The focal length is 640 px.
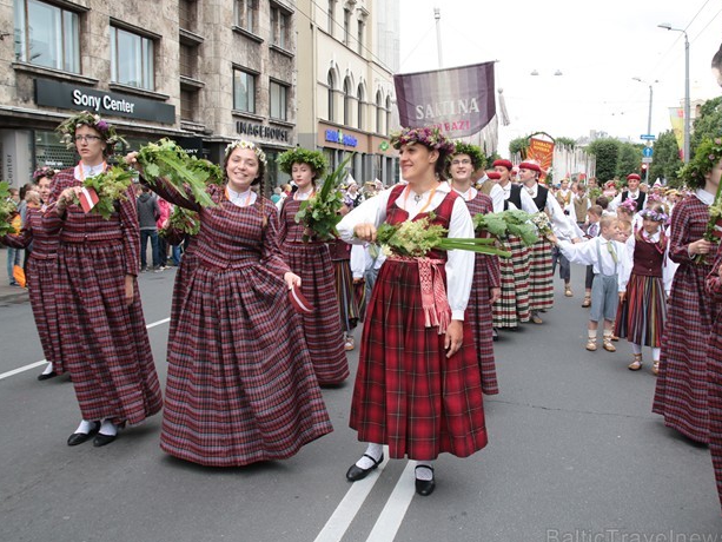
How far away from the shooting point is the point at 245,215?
4.33 metres

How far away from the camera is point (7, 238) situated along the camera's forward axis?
5.63 metres

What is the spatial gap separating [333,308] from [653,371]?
349cm

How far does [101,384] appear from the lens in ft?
15.4

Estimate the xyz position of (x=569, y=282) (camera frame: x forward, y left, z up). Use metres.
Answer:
(13.10, -4.27, -0.23)

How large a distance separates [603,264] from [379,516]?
5347mm

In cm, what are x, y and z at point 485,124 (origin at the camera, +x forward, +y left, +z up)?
(1027, -201, 235)

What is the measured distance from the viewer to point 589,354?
7.66 m

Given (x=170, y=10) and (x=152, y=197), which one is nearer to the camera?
(x=152, y=197)

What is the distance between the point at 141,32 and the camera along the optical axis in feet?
69.1

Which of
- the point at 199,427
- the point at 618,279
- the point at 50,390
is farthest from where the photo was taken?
the point at 618,279

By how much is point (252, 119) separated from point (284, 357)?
84.6 feet

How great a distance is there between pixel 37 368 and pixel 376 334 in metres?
4.59

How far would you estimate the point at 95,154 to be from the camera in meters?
4.92

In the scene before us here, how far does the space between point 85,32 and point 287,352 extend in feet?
58.1

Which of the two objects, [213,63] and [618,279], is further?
[213,63]

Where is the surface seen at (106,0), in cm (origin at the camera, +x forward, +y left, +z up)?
(1923, 756, 804)

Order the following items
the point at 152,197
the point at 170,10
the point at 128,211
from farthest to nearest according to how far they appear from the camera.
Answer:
the point at 170,10, the point at 152,197, the point at 128,211

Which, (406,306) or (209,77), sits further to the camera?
(209,77)

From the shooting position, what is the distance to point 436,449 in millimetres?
3871

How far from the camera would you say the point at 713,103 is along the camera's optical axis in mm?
64461

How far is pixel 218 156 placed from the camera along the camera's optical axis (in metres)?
26.2

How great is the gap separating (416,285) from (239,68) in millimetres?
25753
